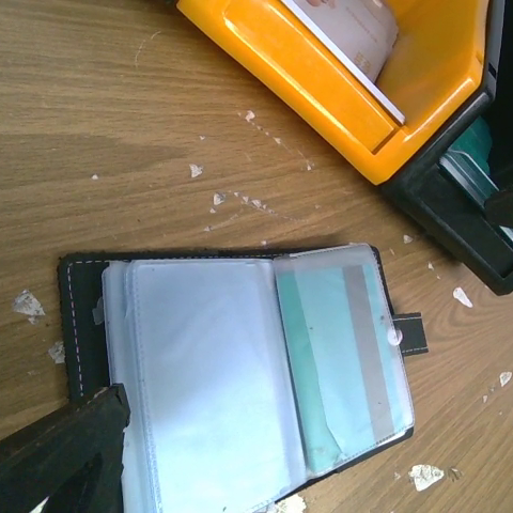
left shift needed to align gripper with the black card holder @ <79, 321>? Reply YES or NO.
YES
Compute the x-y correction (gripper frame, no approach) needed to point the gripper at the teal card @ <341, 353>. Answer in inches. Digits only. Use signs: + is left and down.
-0.4, 1.9
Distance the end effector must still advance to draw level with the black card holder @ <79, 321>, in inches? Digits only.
1.7
